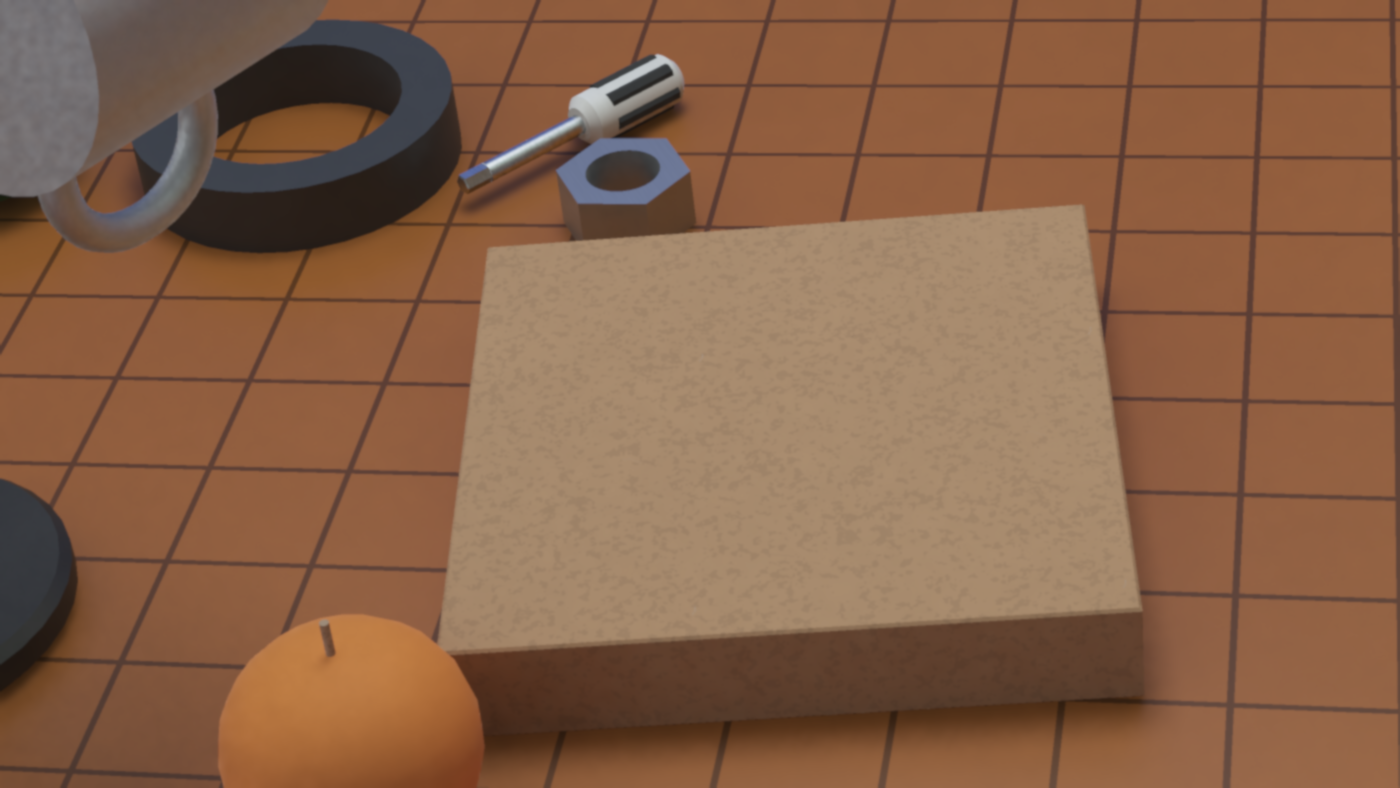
How wide is the box at [792, 477] from the gripper's point of view? Roughly is fine. -> 183 mm.
Give the depth of the box at [792, 477] relative to the camera. Roughly is fine. -> 870 mm.
